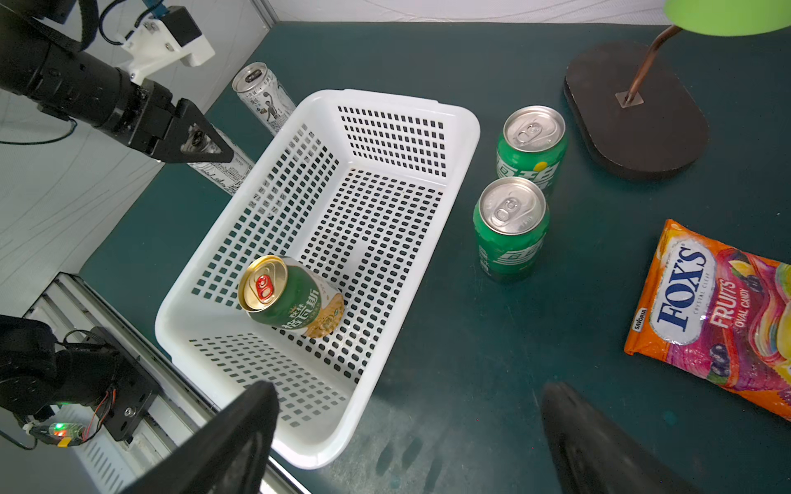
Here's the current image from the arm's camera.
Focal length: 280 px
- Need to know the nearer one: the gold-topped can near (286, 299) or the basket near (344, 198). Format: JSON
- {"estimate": "gold-topped can"}
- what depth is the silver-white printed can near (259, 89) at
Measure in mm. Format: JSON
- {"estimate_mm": 390}
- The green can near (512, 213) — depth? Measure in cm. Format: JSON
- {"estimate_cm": 24.6}
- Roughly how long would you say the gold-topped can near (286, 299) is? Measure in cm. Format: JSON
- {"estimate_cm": 12.1}
